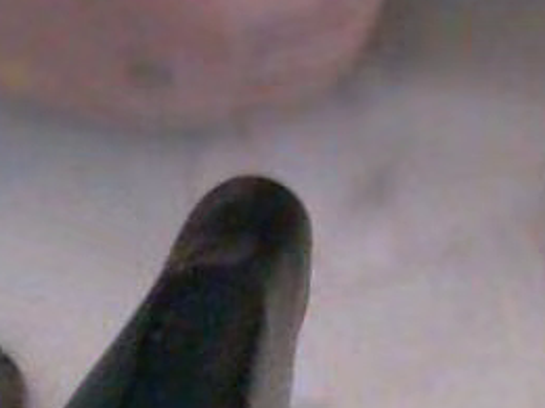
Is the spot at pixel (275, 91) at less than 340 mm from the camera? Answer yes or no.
no

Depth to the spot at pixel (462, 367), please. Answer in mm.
623 mm

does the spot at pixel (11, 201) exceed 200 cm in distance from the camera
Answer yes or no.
no

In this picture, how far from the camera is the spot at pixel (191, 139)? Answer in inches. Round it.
26 in

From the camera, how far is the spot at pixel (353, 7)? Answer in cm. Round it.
51 cm

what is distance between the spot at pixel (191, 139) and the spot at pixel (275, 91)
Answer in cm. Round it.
12 cm

